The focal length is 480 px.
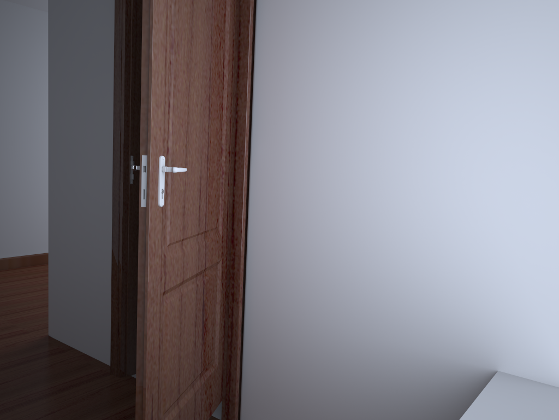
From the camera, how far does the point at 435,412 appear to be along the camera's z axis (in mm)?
1512

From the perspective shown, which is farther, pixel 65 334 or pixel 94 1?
pixel 65 334

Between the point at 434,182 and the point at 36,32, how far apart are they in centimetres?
451

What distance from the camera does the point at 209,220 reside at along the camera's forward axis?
173 centimetres

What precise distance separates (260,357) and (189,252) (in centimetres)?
63

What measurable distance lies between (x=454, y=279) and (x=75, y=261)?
6.96 ft

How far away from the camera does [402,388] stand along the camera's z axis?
1.58 m

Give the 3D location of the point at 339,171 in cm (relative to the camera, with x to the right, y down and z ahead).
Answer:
(21, -13, 168)

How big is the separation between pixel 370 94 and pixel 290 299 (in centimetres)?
80

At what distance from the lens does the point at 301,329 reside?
1809 mm

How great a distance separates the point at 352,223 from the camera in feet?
5.43

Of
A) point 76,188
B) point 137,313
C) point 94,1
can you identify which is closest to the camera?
point 137,313

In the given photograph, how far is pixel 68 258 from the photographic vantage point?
279cm

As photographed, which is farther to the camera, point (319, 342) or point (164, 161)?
point (319, 342)

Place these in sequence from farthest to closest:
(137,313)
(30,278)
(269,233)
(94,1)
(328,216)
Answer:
1. (30,278)
2. (94,1)
3. (269,233)
4. (328,216)
5. (137,313)

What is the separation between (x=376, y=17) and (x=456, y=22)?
263mm

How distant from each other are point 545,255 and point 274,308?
0.97 m

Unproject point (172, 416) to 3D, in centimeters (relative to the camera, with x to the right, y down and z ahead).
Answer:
(-34, 65, 152)

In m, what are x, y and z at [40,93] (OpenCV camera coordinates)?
(-2.33, -1.13, 4.71)

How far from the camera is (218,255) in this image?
1.84 meters

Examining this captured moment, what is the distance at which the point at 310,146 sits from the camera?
1746mm

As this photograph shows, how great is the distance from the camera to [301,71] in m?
1.75
